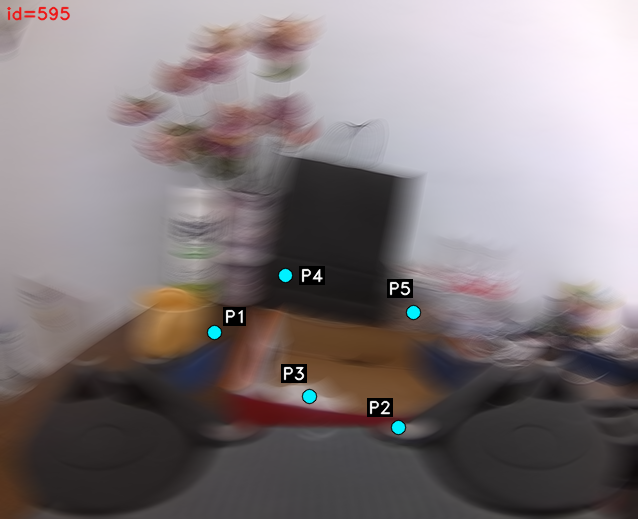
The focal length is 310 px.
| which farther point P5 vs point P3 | point P5 |
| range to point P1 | 506mm |
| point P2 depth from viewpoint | 59mm |
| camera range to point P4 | 630mm |
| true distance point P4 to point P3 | 307mm |
